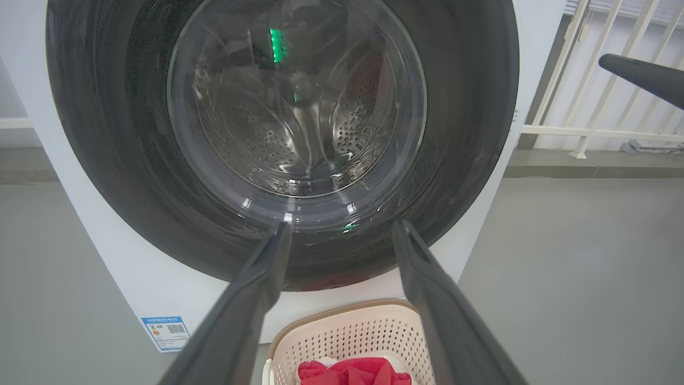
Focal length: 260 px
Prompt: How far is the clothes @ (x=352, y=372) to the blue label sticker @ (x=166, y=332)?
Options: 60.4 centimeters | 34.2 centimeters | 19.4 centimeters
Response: 34.2 centimeters

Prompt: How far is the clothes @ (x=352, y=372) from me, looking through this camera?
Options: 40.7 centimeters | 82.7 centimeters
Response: 40.7 centimeters

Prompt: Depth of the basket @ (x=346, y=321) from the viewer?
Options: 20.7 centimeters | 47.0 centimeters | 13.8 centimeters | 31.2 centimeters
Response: 47.0 centimeters

